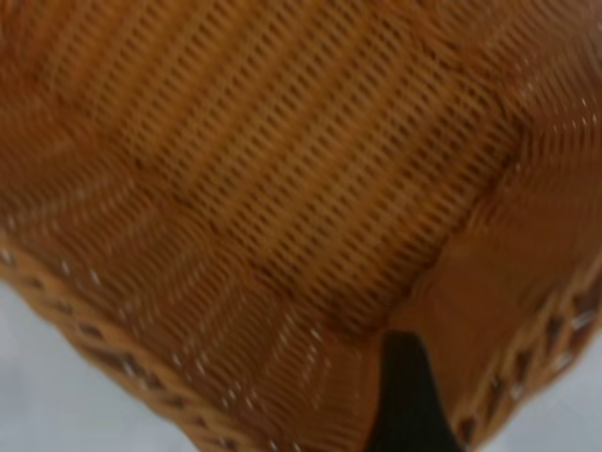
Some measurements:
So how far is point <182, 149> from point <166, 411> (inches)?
About 4.8 inches

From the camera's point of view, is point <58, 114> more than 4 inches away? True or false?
True

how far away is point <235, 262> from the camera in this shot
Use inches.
About 10.4 inches

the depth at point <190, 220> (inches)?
About 10.5 inches

